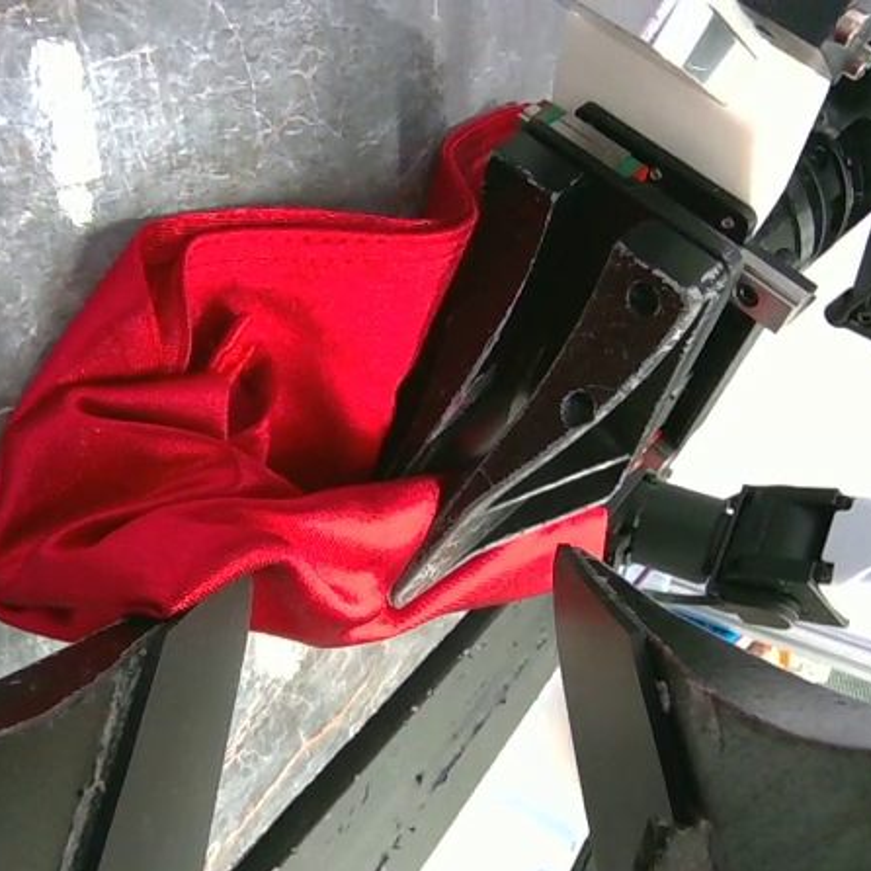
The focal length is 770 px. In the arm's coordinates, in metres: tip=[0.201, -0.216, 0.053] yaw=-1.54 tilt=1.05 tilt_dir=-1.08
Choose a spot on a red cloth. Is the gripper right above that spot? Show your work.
Red cloth: pixel (190, 448)
Where the gripper would land: (317, 537)
Error right in the image ~ -0.017 m
Error up in the image ~ 0.024 m
Image right, in the arm's axes = (cos(yaw), sin(yaw)) = (cos(-1.54), sin(-1.54)) = (0.031, -1.000)
Image up, in the arm's axes = (-sin(yaw), cos(yaw)) = (1.000, 0.031)
Move = error right * image right + error up * image up = -0.017 * (0.031, -1.000) + 0.024 * (1.000, 0.031) = (0.023, 0.018) m
Target = tip + move = (0.201, -0.216) + (0.023, 0.018) = (0.224, -0.198) m
Distance to move = sqrt(0.023**2 + 0.018**2) = 0.029 m
Lined up (within 0.02 m)? 0.029 >= 0.02, so no
